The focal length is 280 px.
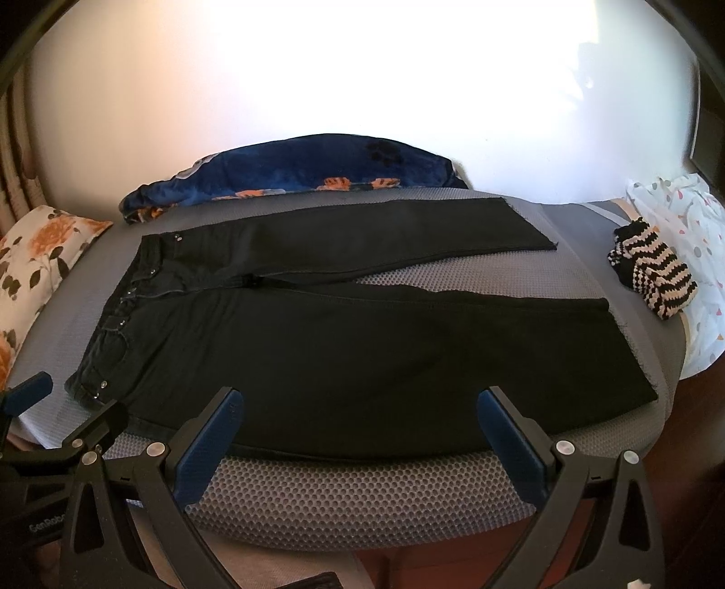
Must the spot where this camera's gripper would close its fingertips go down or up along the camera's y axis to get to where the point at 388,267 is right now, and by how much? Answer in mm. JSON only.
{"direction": "up", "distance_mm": 86}

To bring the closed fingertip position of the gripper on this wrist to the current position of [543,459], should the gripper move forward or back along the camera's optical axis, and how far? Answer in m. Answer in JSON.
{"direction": "back", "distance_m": 0.071}

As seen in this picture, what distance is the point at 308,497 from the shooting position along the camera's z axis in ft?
0.544

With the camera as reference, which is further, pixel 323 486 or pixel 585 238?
pixel 585 238

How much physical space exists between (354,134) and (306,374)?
0.508 meters

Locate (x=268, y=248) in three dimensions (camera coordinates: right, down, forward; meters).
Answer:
(-0.128, -0.081, 0.374)

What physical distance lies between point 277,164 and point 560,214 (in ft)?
2.173

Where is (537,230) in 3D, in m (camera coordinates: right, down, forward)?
(0.332, -0.142, 0.436)

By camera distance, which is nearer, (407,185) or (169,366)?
(169,366)

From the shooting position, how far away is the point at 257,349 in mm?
260

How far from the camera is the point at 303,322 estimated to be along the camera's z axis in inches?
11.12

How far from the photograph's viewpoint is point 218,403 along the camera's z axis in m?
0.092

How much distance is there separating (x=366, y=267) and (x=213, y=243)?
25.3 cm

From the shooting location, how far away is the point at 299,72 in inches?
16.43

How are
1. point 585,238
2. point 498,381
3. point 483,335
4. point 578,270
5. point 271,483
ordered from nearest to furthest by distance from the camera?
point 271,483
point 498,381
point 483,335
point 578,270
point 585,238

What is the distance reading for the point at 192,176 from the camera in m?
0.472

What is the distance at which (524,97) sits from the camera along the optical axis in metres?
0.418

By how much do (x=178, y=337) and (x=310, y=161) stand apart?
39.1 centimetres

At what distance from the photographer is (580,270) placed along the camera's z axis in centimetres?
36.3

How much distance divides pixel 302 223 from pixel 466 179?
410 millimetres

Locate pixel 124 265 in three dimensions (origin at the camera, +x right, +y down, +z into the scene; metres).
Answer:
(-0.452, -0.080, 0.394)

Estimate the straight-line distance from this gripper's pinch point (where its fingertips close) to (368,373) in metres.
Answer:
0.115

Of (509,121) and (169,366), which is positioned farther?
(509,121)

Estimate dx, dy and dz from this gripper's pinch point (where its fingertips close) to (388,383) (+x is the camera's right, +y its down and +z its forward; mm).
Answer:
(24, 30, 105)

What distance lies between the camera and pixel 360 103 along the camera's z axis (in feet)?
1.543

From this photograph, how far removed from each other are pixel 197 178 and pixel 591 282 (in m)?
0.766

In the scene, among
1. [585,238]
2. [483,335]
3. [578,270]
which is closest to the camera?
[483,335]
